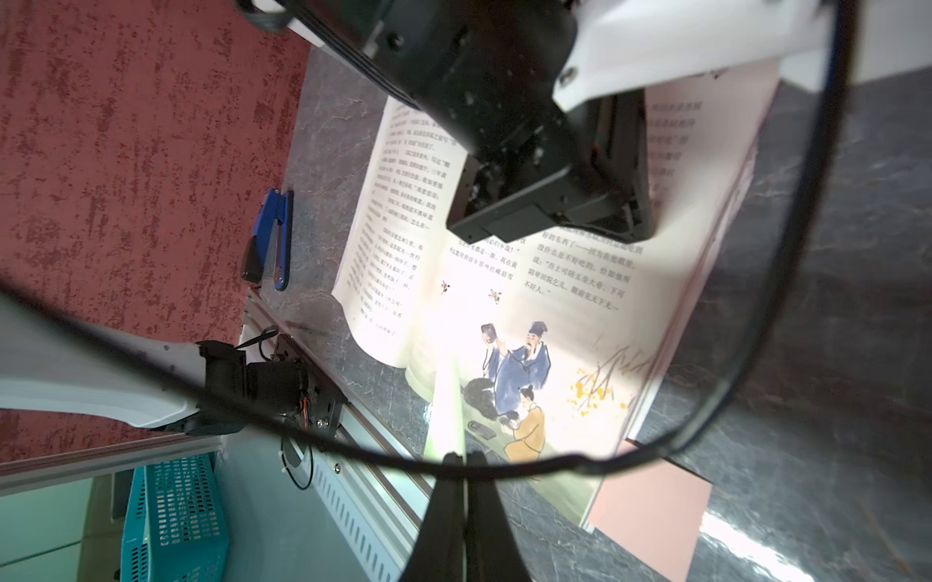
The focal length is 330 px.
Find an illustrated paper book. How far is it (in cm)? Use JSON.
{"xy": [558, 314], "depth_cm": 21.2}
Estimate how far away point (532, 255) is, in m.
0.228
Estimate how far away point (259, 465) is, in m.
0.523
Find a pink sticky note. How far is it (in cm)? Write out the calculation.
Location: (648, 508)
Edges: (633, 554), (676, 466)
Size in the image = √((676 − 633)² + (554 − 466)²) = 98 px
Physical size ≈ 5.1 cm
Depth = focal length × physical size ÷ size in the image = 330 × 5.1 ÷ 98 = 17.2 cm
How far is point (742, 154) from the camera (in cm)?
16.2
